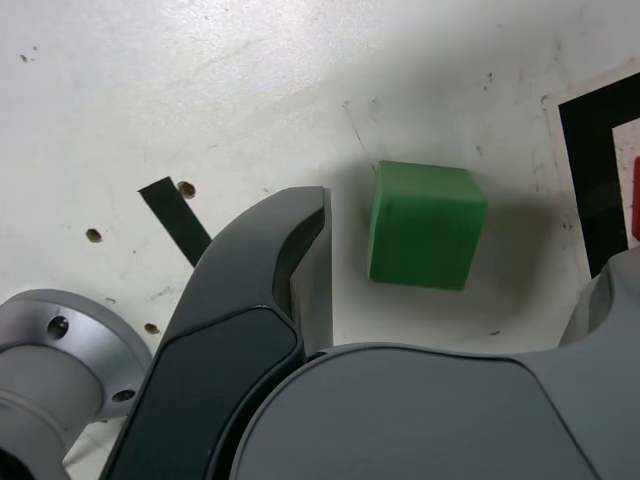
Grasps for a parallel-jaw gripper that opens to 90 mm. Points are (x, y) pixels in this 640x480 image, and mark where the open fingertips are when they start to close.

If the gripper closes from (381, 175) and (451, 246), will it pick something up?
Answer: No

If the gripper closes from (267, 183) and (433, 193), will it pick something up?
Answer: No

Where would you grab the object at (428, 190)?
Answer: [[333, 214], [497, 224]]

